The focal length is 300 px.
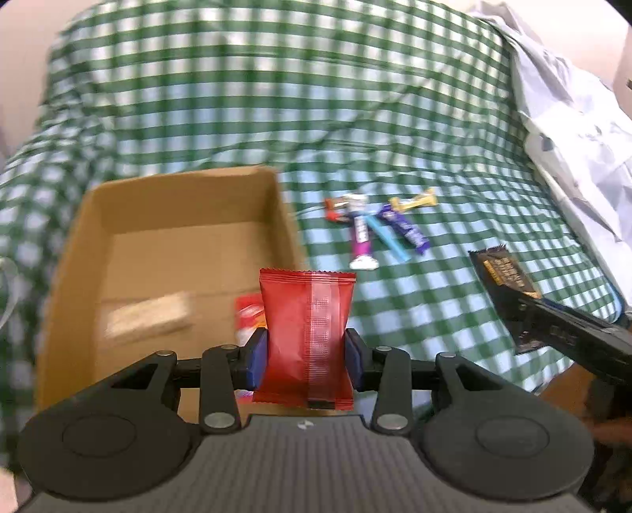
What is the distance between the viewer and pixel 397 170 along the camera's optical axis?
621 millimetres

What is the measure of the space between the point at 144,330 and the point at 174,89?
18.44 inches

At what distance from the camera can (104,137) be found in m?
0.449

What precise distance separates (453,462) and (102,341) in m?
0.381

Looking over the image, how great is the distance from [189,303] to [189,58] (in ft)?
1.554

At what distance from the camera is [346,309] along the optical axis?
14.8cm

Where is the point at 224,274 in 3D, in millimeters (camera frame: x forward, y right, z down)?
(384, -112, 15)

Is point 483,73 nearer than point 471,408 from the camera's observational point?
No

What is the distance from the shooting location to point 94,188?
0.323 m

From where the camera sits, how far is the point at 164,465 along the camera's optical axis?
0.041 m

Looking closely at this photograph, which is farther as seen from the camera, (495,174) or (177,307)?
(495,174)

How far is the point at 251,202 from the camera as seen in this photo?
0.419m

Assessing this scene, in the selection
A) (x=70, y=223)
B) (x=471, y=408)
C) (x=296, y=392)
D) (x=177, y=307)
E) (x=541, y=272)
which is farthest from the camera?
(x=541, y=272)

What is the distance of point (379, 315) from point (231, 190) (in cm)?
27.3

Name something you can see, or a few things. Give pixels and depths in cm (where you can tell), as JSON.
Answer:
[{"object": "crumpled pale sheet", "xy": [572, 119]}, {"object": "red snack packet", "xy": [305, 335], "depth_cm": 14.2}, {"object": "open cardboard box", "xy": [173, 237], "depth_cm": 41.2}, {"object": "green checked cloth", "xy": [277, 98], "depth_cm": 53.2}]

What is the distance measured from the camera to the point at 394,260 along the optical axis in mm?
466

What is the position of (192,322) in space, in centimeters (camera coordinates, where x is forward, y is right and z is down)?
(33.5, -14.1, 7.2)

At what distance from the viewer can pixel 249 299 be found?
36.0 centimetres
